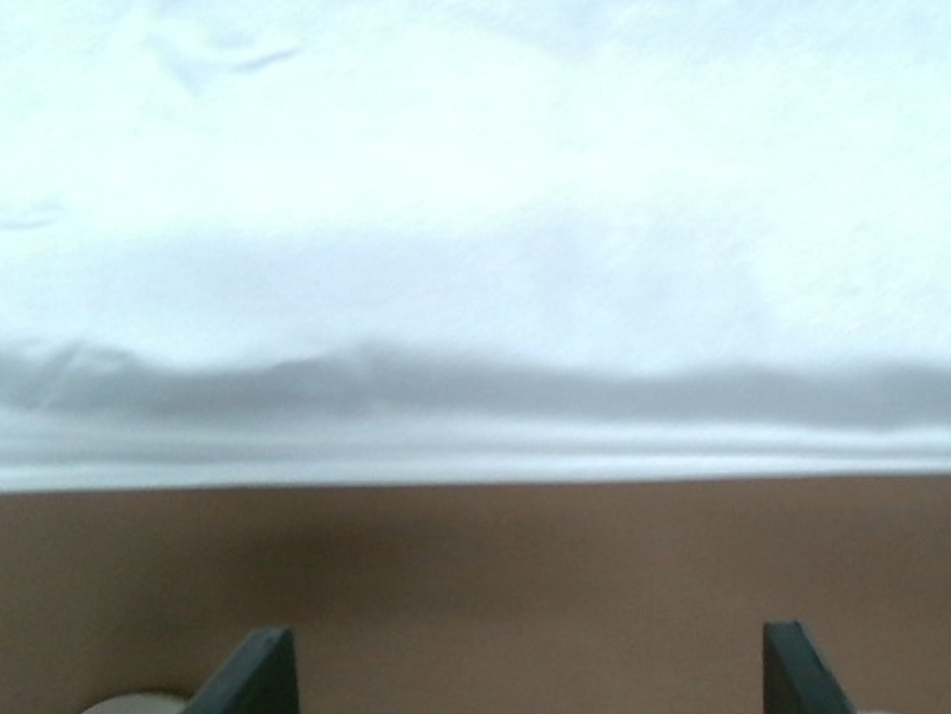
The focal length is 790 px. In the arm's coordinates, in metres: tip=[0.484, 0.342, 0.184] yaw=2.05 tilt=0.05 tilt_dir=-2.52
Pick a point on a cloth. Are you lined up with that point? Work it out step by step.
Cloth: at (371, 166)
Going straight down, the gripper lands at: (557, 458)
Error right in the picture ≈ -0.076 m
Error up in the picture ≈ 0.123 m
Picture right, in the arm's axes = (cos(yaw), sin(yaw)) = (cos(2.05), sin(2.05)) = (-0.461, 0.887)
Picture up, in the arm's axes = (-sin(yaw), cos(yaw)) = (-0.887, -0.461)
Move = error right * picture right + error up * picture up = -0.076 * (-0.461, 0.887) + 0.123 * (-0.887, -0.461) = (-0.074, -0.124) m
New position = tip + move = (0.484, 0.342) + (-0.074, -0.124) = (0.410, 0.218) m
Distance to move = sqrt((-0.074)^2 + (-0.124)^2) = 0.144 m
Lined up (within 0.02 m)? 0.144 >= 0.02, so no
